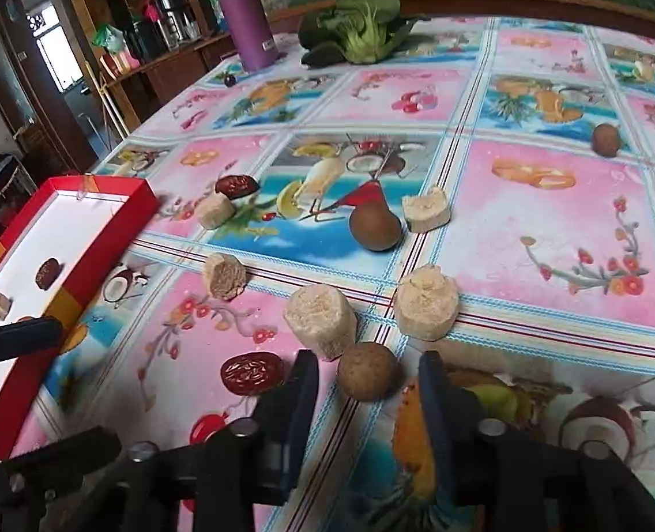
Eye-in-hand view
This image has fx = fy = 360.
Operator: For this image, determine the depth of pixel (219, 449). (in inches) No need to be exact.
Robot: Approximately 3 inches.
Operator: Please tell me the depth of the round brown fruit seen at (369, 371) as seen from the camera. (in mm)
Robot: Roughly 119 millimetres.
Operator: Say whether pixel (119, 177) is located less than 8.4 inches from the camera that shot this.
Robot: Nope
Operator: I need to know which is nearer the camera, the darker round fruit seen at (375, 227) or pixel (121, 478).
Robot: Closer: pixel (121, 478)
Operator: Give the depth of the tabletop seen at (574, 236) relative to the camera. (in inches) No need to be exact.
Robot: 6 inches from the camera.
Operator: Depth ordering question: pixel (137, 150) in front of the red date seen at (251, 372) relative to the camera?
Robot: Nope
